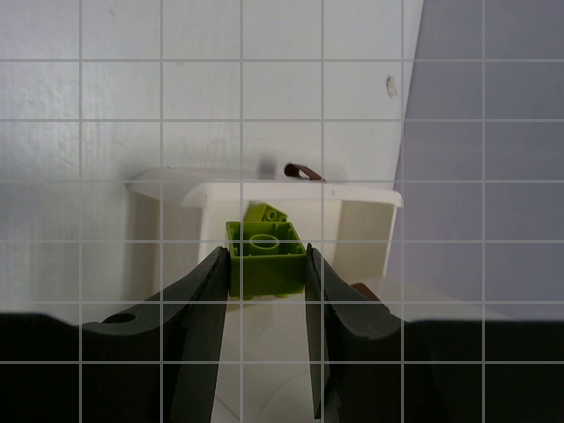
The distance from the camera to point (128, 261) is 253 millimeters.
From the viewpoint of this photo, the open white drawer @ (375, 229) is 385 millimeters away.
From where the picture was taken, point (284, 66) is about 322 millimeters away.
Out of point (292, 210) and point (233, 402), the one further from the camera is point (292, 210).
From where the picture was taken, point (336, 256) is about 423 millimeters away.
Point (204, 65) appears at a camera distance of 266 millimeters.
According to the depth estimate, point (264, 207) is 301 millimeters from the camera.
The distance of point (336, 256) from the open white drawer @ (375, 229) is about 63 millimeters.
